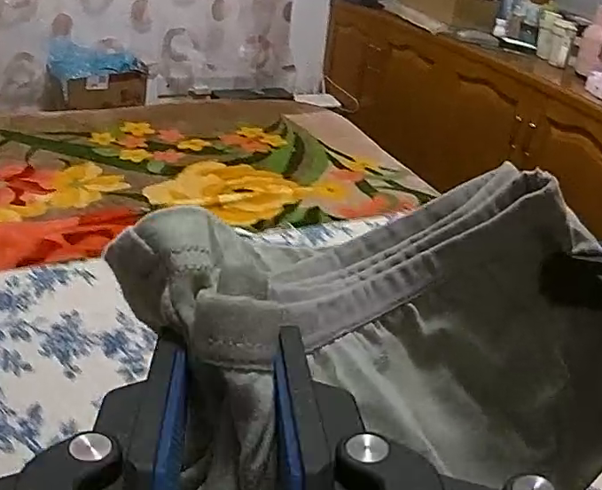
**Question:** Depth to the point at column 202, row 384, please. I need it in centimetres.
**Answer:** 11

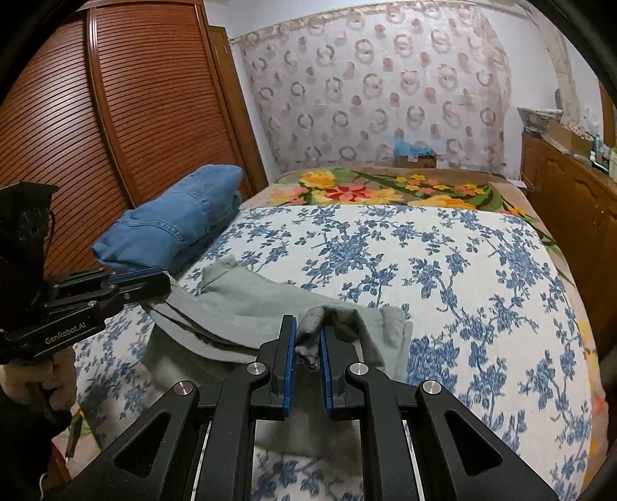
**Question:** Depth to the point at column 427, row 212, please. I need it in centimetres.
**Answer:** 38

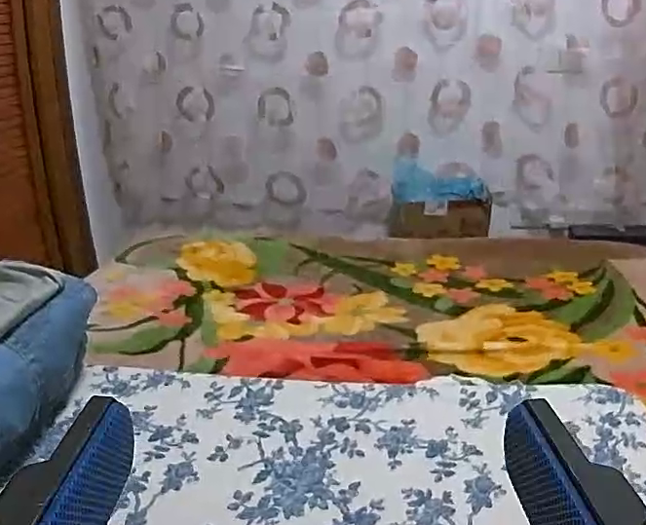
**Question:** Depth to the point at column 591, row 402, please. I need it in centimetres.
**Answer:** 51

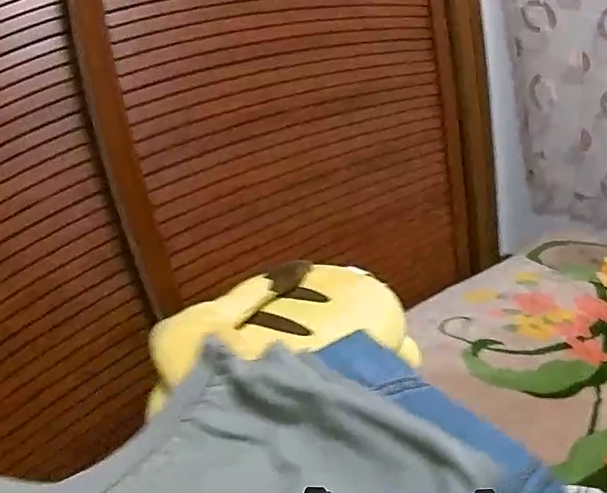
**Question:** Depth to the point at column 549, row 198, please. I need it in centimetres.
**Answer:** 194

